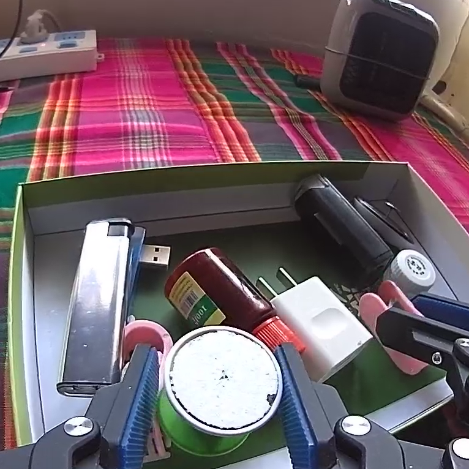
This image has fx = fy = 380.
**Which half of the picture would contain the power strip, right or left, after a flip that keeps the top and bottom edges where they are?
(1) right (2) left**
(1)

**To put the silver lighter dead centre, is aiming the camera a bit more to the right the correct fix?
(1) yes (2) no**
(2)

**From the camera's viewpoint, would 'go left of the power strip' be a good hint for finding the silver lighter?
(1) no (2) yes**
(1)

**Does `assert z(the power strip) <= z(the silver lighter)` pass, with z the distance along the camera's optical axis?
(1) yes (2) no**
(2)

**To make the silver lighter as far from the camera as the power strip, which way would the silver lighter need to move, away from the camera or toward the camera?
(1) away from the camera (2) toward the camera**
(1)

